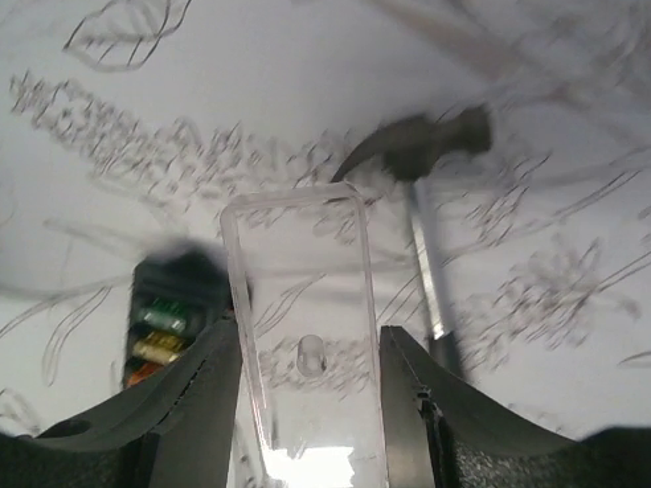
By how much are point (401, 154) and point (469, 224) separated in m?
0.044

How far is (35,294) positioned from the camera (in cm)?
24.3

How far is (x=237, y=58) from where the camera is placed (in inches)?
8.18

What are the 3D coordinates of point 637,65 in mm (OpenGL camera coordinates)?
(112, 64, -192)

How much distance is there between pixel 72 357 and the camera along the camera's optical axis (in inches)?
9.76

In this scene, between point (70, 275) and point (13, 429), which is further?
point (13, 429)

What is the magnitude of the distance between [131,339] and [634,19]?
22.3 centimetres

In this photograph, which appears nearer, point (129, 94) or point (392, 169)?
point (392, 169)

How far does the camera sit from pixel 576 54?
193mm

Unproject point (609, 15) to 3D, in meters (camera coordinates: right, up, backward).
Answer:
(0.101, 0.081, -0.189)

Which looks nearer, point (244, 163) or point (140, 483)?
point (140, 483)

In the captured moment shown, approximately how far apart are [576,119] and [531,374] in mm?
106

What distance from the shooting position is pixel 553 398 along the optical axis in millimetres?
223

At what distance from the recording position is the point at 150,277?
219 millimetres

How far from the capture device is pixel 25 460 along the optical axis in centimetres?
4.2

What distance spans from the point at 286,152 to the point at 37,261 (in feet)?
0.423

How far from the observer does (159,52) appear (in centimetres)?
21.1

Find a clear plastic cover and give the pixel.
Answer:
(293, 259)
